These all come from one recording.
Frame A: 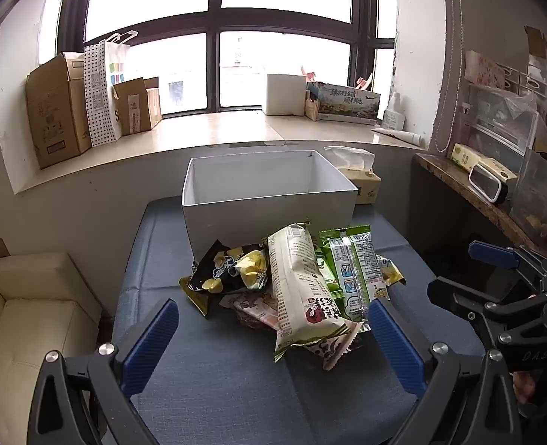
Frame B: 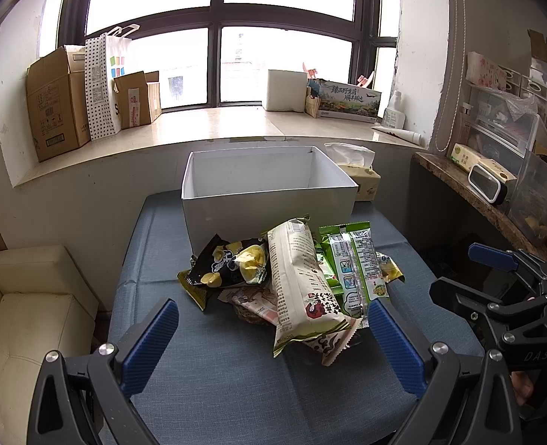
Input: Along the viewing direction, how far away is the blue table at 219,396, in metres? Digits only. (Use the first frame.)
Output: 0.207
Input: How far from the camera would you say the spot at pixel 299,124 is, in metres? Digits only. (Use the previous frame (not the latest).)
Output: 0.743
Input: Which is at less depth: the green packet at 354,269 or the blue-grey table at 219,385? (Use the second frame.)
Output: blue-grey table
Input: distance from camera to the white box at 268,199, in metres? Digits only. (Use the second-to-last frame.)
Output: 0.339
